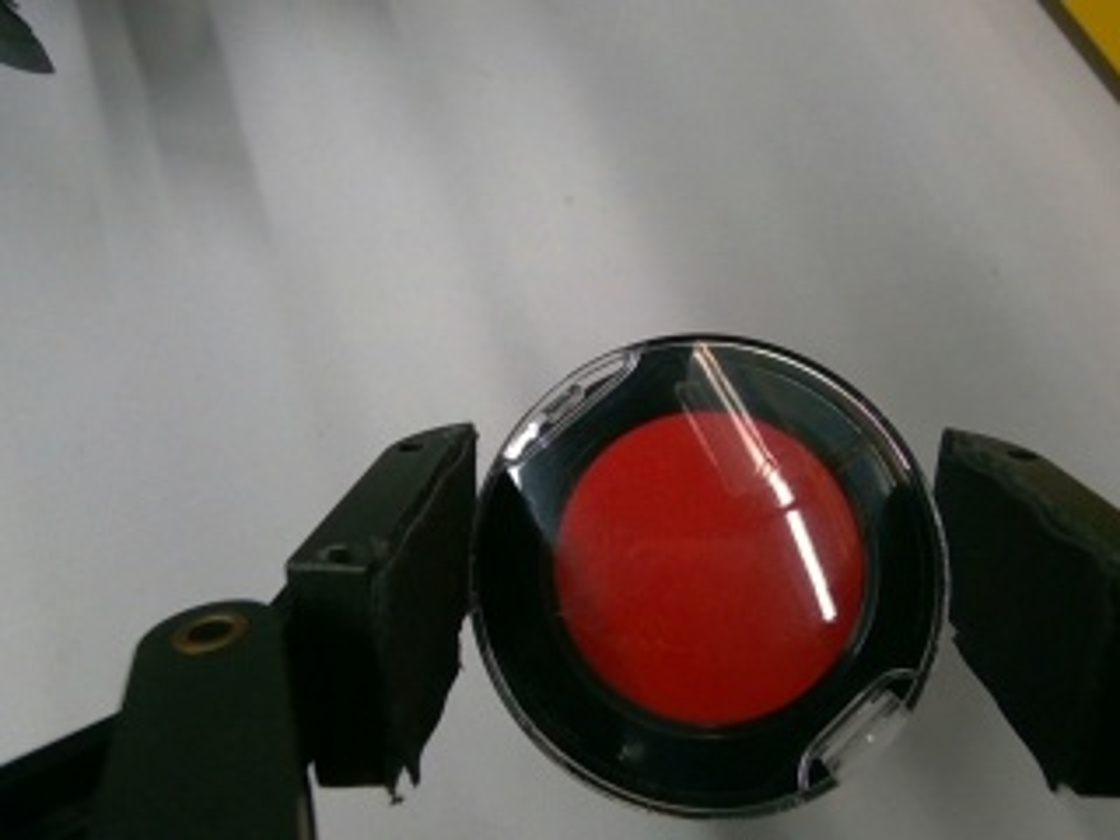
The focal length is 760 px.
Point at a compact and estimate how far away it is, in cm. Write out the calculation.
Position in the image: (708, 589)
Endpoints: (539, 742), (873, 407)
Span in the image = √((873 - 539)² + (742 - 407)²) = 473 px
Real span ≈ 5.2 cm
Depth = focal length × real span / span in the image = 760 × 5.2 / 473 = 8.4 cm
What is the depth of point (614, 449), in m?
0.09
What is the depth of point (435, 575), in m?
0.08
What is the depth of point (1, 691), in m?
0.16
